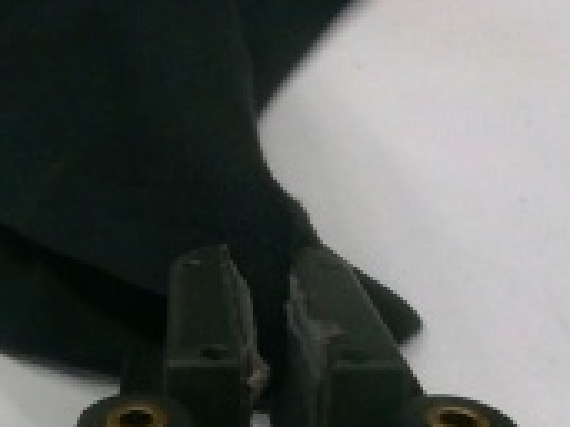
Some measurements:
Estimate, in the real 3D scene, the distance from the point at [505, 138] to the point at [468, 61]. [centimetres] approximately 5.2 centimetres
Is the point at [78, 408] more in the foreground than the point at [401, 258]? True or false? true
Which of the point at [195, 318] and the point at [25, 221] is the camera farther from? the point at [25, 221]
